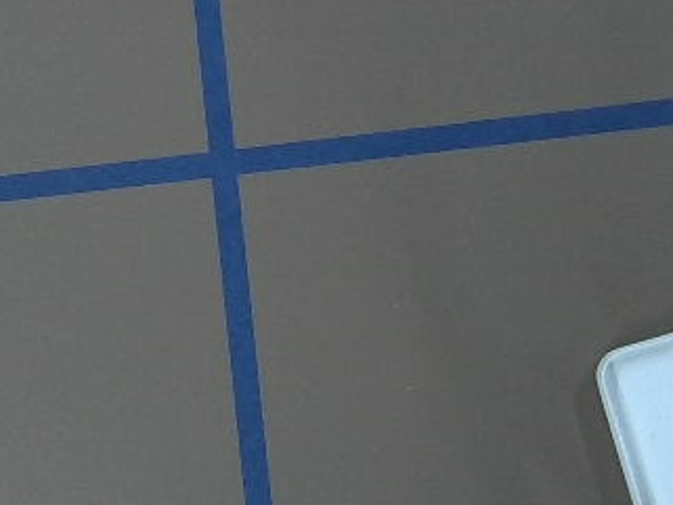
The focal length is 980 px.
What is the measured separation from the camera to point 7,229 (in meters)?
0.364

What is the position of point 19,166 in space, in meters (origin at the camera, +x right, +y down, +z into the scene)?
(-0.121, -0.033, 0.365)

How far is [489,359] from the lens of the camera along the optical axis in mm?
367

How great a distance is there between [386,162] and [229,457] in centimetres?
12.5

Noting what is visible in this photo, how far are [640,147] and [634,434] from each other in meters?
0.105

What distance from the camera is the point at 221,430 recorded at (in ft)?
1.198

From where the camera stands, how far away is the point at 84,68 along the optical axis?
365mm

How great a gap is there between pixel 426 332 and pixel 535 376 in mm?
43

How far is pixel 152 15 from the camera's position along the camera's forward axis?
14.40 inches

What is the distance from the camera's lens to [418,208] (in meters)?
0.367

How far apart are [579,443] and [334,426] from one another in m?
0.089

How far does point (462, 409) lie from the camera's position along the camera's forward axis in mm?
367

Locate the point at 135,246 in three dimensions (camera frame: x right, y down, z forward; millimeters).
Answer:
(-76, -2, 365)

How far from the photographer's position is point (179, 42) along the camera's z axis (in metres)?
0.366

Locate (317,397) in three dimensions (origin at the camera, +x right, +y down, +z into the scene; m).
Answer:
(-0.007, 0.053, 0.366)

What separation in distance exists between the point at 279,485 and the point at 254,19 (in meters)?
0.175

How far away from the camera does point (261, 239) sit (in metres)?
0.366

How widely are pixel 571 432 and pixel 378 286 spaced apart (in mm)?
88
